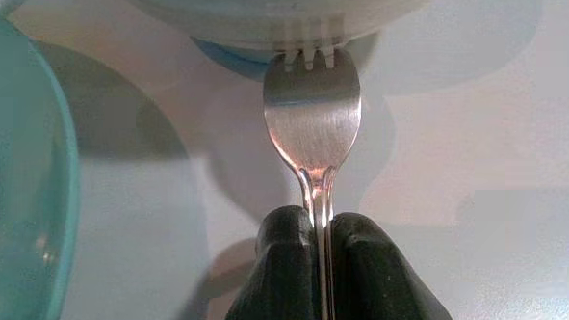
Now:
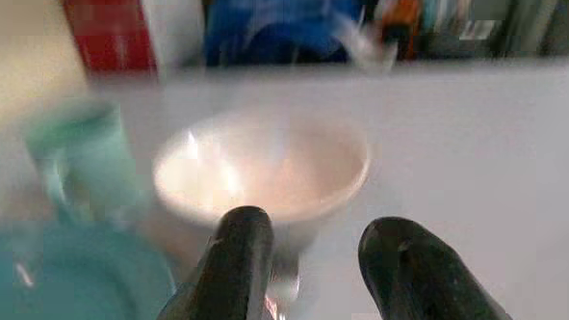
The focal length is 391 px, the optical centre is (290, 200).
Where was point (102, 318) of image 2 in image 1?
out of view
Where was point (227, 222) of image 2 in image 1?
on the gripper
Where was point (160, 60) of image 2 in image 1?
out of view
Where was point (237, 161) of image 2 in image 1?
out of view
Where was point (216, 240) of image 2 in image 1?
on the gripper
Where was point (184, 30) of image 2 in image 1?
out of view
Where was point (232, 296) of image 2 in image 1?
on the gripper
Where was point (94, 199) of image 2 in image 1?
out of view
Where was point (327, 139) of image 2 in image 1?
out of view
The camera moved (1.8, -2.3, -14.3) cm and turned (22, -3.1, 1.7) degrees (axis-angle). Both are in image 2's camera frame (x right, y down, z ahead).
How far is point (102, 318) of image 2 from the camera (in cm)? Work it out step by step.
Same point in image 1: out of view, so can't triangulate
Depth by eye ~ 22.8 cm
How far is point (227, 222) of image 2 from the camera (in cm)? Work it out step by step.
Same point in image 1: it moves with the camera, so can't triangulate
Depth by eye ~ 8.9 cm
